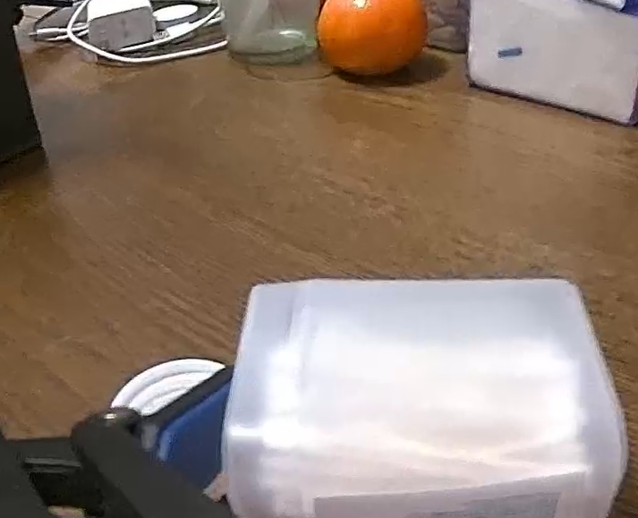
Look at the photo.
Operator: So how much further back is the surface at (264, 309) than the surface at (596, 429), then? I need it in cm.
Robot: 3.3 centimetres.
Operator: What distance separates the surface at (258, 281) from the camera? I need it in cm.
Robot: 23.8 centimetres.
Operator: Give me the range from the camera to the surface at (66, 50). I need it in cm.
Robot: 48.9 centimetres.
Operator: If you measured straight from the surface at (442, 219) to the surface at (604, 455) with a ruler, what would you get? I need it in cm.
Robot: 16.0 centimetres.
Operator: i need the depth for the surface at (604, 455)
I need it in cm.
Robot: 10.5 centimetres.
Operator: From where the camera stands, is the surface at (629, 318) or the surface at (442, 219) closer?
Robot: The surface at (629, 318).
Operator: From the surface at (264, 309), how far is the surface at (629, 318)? I need it in cm.
Robot: 12.8 centimetres.
